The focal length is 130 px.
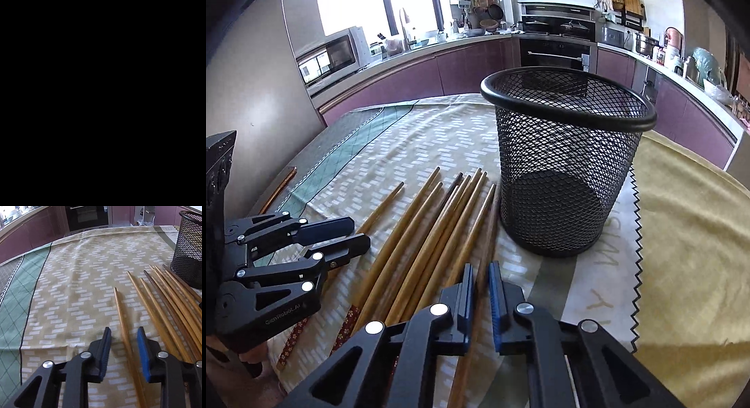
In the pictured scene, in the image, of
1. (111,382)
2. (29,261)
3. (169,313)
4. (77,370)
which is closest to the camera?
(77,370)

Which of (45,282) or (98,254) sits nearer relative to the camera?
(45,282)

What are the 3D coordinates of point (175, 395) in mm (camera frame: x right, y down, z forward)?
(32, 43, 41)

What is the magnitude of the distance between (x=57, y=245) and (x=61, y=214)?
2133mm

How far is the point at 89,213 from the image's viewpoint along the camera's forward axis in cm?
181.5

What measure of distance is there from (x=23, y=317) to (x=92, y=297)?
0.11 m

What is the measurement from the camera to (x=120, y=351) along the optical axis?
11.8 centimetres

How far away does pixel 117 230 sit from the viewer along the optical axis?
0.904 feet

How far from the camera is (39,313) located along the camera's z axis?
0.530ft

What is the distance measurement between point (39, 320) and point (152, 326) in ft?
0.45

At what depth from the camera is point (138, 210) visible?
1.47m

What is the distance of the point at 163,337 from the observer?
0.382 feet

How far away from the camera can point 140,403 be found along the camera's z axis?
85 mm

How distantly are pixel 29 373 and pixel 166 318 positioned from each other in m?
0.17

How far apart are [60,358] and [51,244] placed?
27.3 centimetres

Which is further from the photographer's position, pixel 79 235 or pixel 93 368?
pixel 79 235

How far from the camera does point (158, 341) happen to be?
11.6cm

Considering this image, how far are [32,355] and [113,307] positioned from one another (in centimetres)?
11.5

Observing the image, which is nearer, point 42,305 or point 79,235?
point 42,305

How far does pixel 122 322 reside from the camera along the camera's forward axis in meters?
0.13

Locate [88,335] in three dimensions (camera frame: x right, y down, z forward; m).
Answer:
(-0.014, 0.030, 0.134)

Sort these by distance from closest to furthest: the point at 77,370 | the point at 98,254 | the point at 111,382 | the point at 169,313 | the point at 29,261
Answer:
1. the point at 77,370
2. the point at 111,382
3. the point at 169,313
4. the point at 98,254
5. the point at 29,261

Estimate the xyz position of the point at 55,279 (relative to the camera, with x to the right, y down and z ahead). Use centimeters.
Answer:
(-7.7, -4.3, 19.8)
